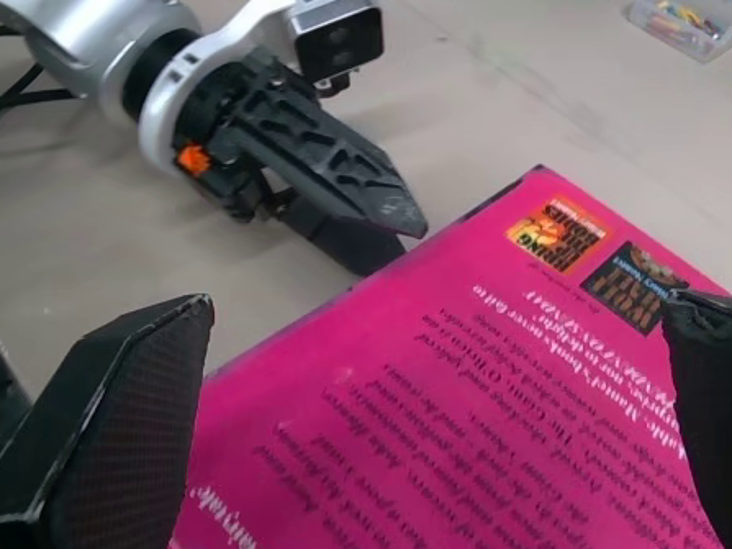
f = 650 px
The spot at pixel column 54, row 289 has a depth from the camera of 11.3 in.
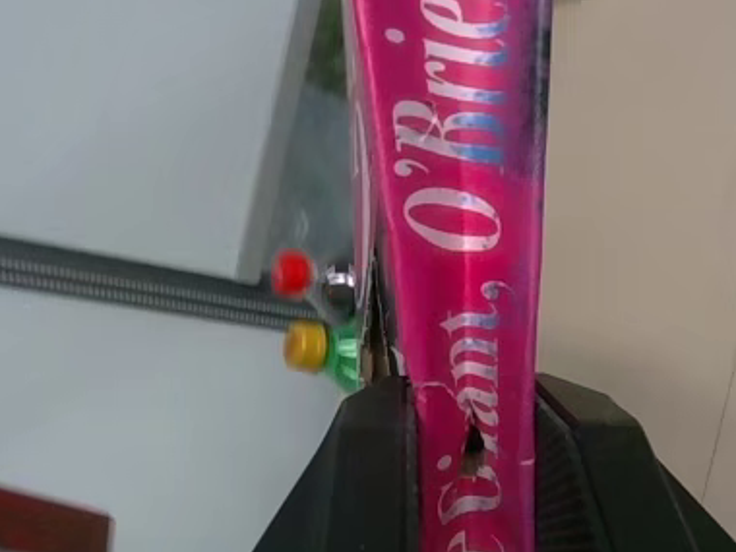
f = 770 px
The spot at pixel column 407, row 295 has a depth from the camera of 3.6 in.
